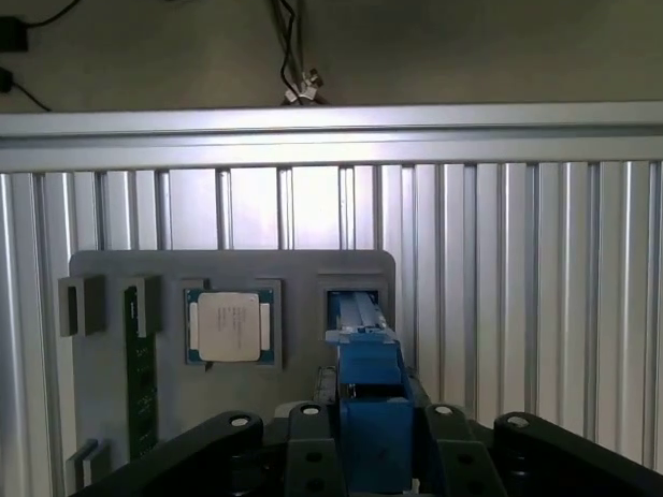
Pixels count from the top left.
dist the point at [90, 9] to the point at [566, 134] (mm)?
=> 1235 millimetres.
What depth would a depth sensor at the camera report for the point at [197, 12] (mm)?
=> 1075 millimetres.
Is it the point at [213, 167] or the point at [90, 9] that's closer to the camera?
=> The point at [213, 167].
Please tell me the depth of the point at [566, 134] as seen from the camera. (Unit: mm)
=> 270 millimetres.
